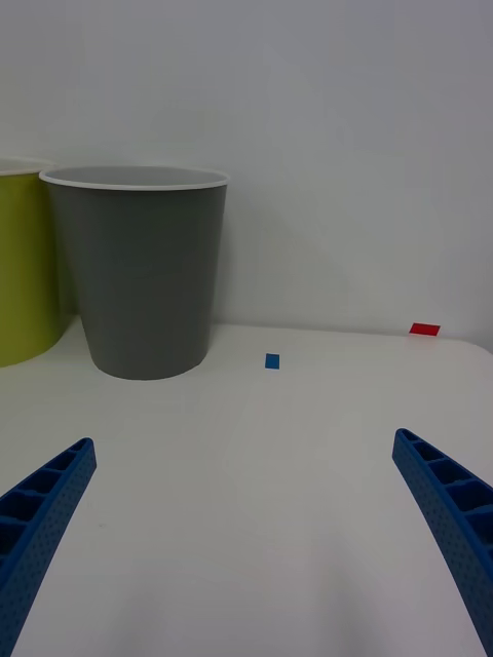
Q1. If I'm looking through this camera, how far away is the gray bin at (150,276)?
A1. around 424 mm

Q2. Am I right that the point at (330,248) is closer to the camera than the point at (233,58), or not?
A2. no

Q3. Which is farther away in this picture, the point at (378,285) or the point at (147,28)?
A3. the point at (378,285)

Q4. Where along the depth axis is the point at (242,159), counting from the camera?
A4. around 537 mm

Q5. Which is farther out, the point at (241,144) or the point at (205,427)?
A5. the point at (241,144)

